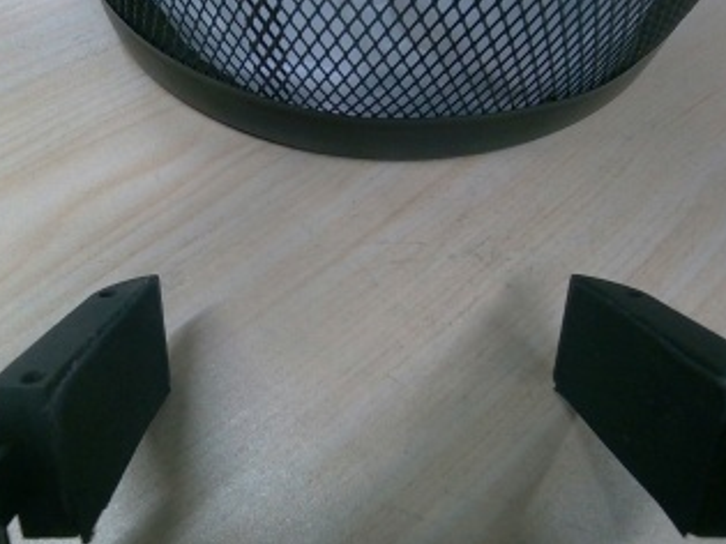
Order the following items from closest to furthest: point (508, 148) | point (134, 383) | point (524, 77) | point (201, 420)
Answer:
1. point (134, 383)
2. point (201, 420)
3. point (524, 77)
4. point (508, 148)

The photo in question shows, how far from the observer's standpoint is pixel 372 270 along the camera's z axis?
15.2cm

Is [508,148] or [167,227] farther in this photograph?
[508,148]

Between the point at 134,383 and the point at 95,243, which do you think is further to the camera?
the point at 95,243

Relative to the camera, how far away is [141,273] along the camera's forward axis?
143 millimetres

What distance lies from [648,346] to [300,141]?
0.119 meters

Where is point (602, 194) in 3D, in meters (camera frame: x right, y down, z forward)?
(0.080, -0.026, 0.175)

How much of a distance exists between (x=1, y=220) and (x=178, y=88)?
7.2cm

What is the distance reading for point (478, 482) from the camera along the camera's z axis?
127 mm

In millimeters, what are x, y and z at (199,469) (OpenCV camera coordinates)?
(-41, 49, 120)

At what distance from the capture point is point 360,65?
144 millimetres

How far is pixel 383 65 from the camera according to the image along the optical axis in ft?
0.470

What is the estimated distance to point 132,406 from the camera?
0.081m

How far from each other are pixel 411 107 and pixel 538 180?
5.4 cm

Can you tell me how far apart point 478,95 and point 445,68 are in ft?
0.049

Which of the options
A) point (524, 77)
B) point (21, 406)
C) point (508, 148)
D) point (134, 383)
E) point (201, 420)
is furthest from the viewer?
point (508, 148)

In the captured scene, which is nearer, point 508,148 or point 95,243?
point 95,243

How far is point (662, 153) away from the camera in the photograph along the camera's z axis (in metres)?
0.187

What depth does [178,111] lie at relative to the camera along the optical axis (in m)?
0.174

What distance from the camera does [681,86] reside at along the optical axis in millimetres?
206

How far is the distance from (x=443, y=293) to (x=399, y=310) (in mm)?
14

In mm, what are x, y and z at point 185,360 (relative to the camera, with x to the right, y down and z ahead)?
(-49, 24, 132)

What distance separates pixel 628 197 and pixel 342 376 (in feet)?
0.379
